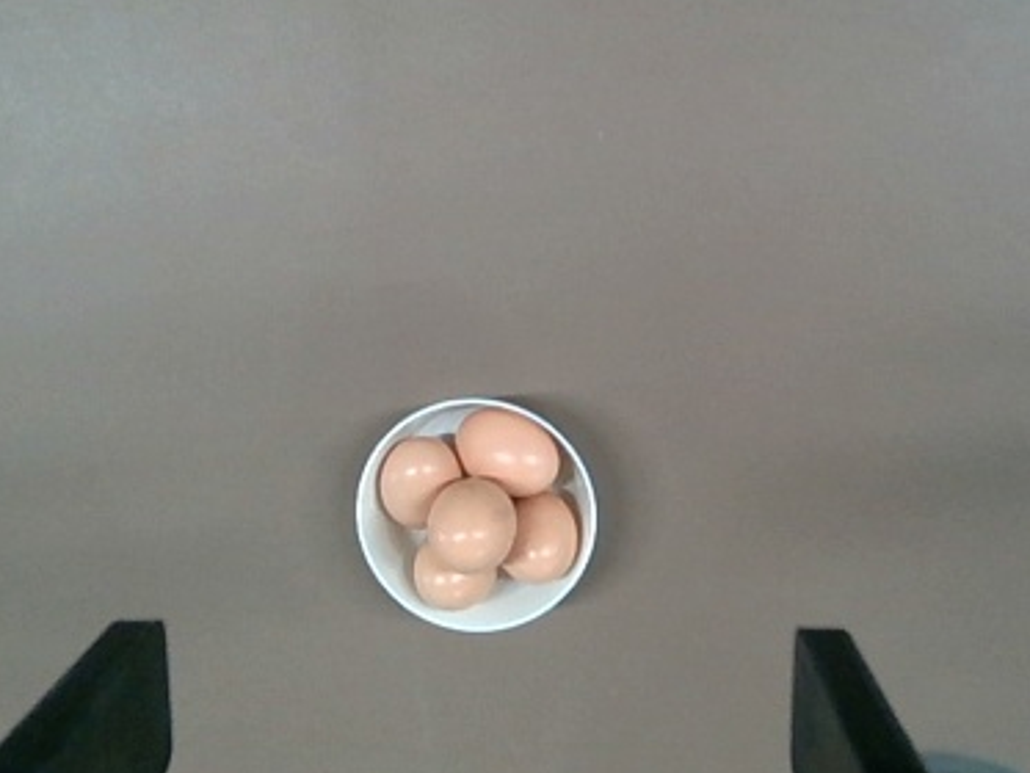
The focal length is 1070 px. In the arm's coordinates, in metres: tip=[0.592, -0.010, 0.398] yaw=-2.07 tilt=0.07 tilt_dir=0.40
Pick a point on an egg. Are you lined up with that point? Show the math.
Egg: at (506, 448)
Going straight down, the gripper lands at: (571, 317)
Error right in the image: about -0.031 m
Error up in the image: about -0.060 m
Image right, in the arm's axes = (cos(yaw), sin(yaw)) = (cos(-2.07), sin(-2.07)) = (-0.479, -0.878)
Image up, in the arm's axes = (-sin(yaw), cos(yaw)) = (0.878, -0.479)
Move = error right * image right + error up * image up = -0.031 * (-0.479, -0.878) + (-0.060) * (0.878, -0.479) = (-0.038, 0.056) m
Goal = tip + move = (0.592, -0.010) + (-0.038, 0.056) = (0.554, 0.046) m
Length of the move = sqrt((-0.038)^2 + 0.056^2) = 0.068 m
Lined up (within 0.02 m)? 0.068 >= 0.02, so no
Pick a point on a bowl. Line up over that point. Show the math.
Bowl: at (390, 545)
Going straight down, the gripper lands at: (571, 317)
Error right in the image: about -0.093 m
Error up in the image: about -0.114 m
Image right, in the arm's axes = (cos(yaw), sin(yaw)) = (cos(-2.07), sin(-2.07)) = (-0.479, -0.878)
Image up, in the arm's axes = (-sin(yaw), cos(yaw)) = (0.878, -0.479)
Move = error right * image right + error up * image up = -0.093 * (-0.479, -0.878) + (-0.114) * (0.878, -0.479) = (-0.056, 0.136) m
Goal = tip + move = (0.592, -0.010) + (-0.056, 0.136) = (0.536, 0.126) m
Length of the move = sqrt((-0.056)^2 + 0.136^2) = 0.147 m
Lined up before moving (within 0.02 m)? 0.147 >= 0.02, so no
